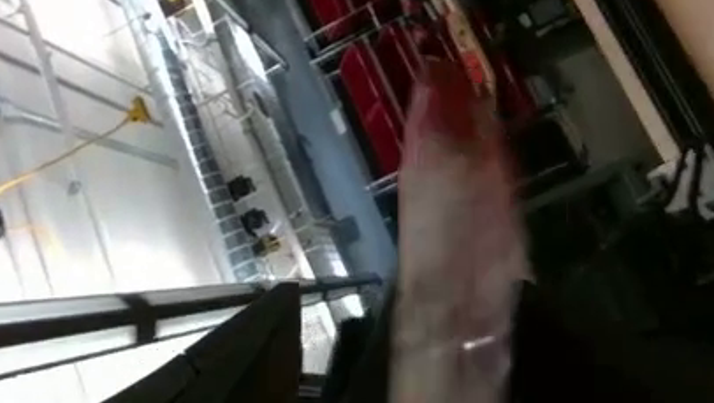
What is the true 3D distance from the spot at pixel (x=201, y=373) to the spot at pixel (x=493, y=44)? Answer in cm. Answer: 299.8 cm.
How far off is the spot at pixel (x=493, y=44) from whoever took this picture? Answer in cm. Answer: 287.0 cm.
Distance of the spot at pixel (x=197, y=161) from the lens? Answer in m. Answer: 4.288 m.
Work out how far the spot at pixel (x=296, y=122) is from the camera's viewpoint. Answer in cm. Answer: 491.8 cm.
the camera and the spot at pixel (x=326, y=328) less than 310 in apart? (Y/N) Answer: Y.
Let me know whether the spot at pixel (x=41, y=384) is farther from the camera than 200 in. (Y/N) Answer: N.
